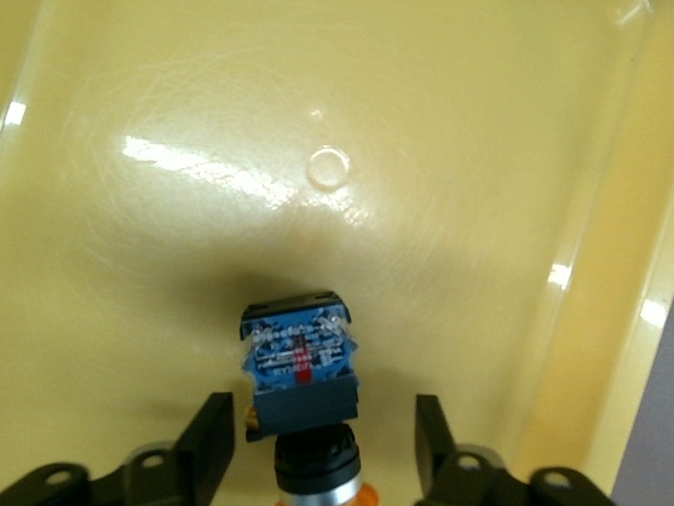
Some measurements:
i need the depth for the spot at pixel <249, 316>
about 154 millimeters

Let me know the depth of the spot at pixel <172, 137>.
about 166 millimeters

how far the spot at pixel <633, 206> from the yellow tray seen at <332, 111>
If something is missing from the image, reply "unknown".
about 121 millimeters

